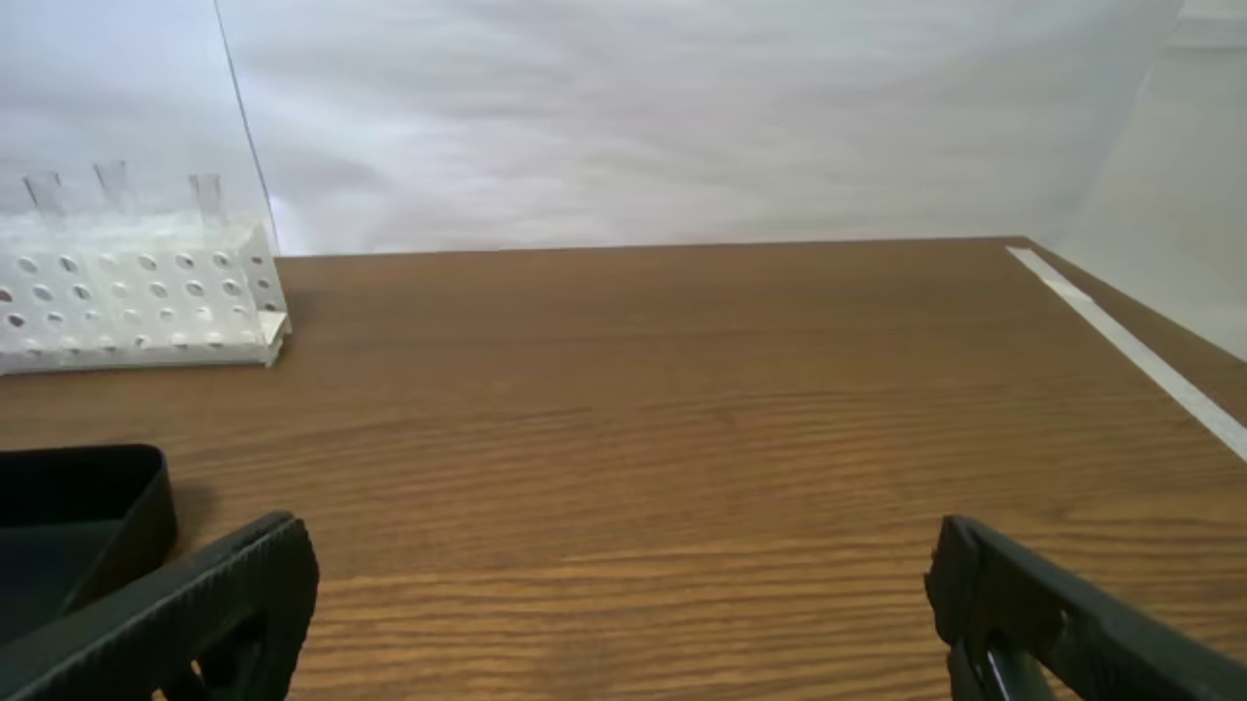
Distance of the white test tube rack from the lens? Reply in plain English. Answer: The distance between the lens and the white test tube rack is 40.6 cm.
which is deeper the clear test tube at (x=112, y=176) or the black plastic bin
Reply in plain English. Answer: Checking the clear test tube at (x=112, y=176) against the black plastic bin, the farther from the camera turns out to be the clear test tube.
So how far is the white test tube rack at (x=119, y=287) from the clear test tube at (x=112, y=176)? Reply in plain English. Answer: The actual distance between the white test tube rack at (x=119, y=287) and the clear test tube at (x=112, y=176) is close to 18.3 cm.
